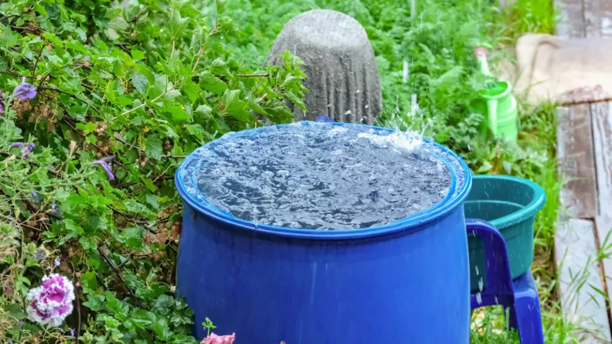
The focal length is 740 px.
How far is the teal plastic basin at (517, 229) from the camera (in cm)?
251.0
